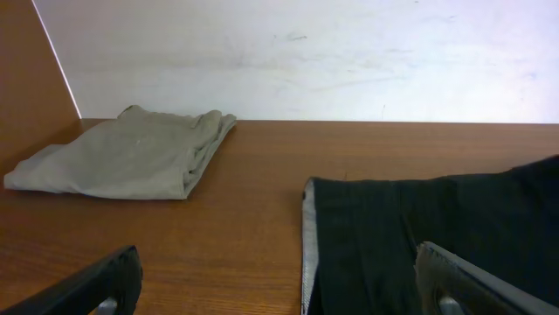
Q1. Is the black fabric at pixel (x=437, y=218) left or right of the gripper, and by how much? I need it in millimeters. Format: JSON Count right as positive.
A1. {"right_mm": 193}

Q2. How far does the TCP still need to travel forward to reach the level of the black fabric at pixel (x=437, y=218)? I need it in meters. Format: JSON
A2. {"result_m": 0.210}

